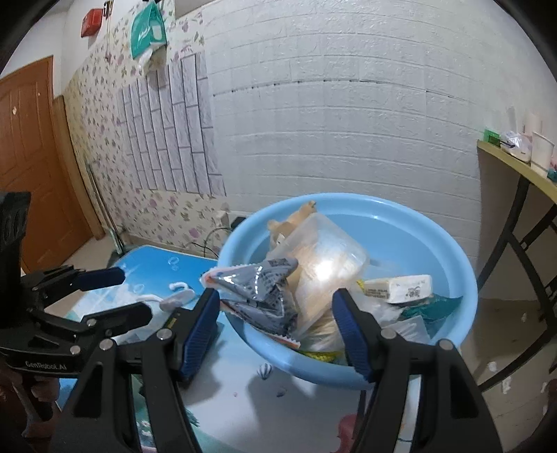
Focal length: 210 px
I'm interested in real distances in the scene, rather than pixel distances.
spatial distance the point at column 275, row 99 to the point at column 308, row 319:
24.7 in
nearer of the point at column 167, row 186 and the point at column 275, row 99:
the point at column 275, row 99
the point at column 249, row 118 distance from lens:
24.1 in
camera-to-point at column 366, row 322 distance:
3.2 in
